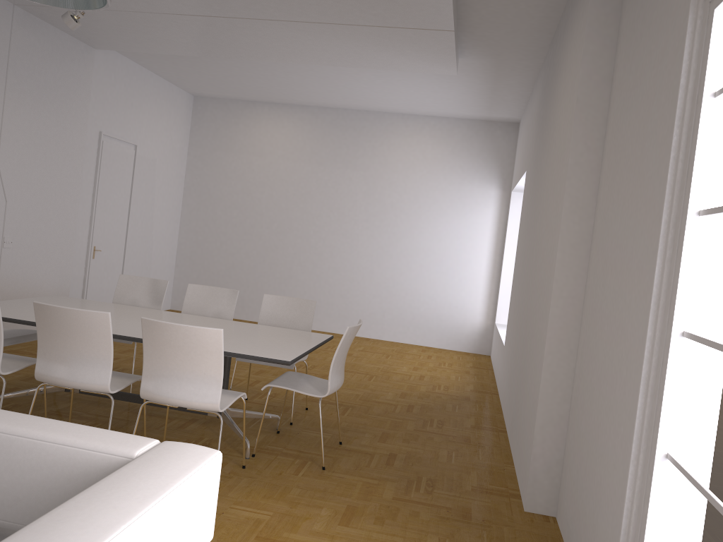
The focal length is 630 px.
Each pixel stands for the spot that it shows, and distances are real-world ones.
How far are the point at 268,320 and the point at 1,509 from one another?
3.69m

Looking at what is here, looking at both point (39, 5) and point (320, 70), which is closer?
point (39, 5)

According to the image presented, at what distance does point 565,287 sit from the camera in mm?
3667

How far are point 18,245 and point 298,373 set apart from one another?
3.72m

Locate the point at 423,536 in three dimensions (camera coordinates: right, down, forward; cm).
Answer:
(32, 144, 323)

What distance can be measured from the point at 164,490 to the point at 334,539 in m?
1.87

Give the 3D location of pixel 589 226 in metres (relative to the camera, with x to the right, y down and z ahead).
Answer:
(1.33, -0.18, 3.64)

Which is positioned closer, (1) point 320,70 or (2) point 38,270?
(2) point 38,270

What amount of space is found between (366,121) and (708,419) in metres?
8.34

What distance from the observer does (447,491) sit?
3884 mm

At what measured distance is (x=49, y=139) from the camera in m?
6.67

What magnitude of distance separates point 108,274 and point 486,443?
564cm

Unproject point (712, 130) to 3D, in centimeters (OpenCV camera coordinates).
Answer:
(116, -42, 207)

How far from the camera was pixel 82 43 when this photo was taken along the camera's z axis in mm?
7016

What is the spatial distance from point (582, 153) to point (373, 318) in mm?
6341

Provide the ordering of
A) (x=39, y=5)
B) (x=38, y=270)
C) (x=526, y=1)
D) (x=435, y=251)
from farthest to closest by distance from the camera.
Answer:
(x=435, y=251), (x=38, y=270), (x=39, y=5), (x=526, y=1)

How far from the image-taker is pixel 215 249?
33.2 ft

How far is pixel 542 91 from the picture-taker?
19.7ft

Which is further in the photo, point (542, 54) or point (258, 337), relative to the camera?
point (542, 54)

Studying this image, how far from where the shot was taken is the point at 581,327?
362cm

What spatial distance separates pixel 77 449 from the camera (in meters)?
1.68

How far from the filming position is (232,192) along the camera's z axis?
10.1 m

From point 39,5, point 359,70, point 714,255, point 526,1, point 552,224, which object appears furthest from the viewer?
point 359,70
